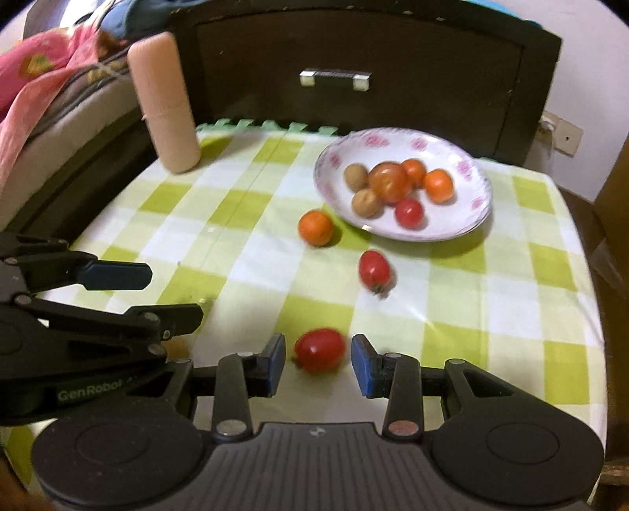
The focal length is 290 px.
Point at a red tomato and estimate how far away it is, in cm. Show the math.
Location: (374, 269)
Endpoints: (360, 281), (389, 262)
Size in pixels = √((389 − 360)² + (281 − 262)²) = 35 px
True size ≈ 2.7 cm
Distance = focal length × true size ÷ size in pixels = 290 × 2.7 ÷ 35 = 22.4 cm
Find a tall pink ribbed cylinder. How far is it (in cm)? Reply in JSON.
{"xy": [165, 102], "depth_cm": 26.1}
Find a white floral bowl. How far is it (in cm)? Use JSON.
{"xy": [471, 220], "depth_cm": 23.5}
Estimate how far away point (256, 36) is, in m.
0.301
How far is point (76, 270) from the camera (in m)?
0.126
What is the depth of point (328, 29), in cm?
27.2
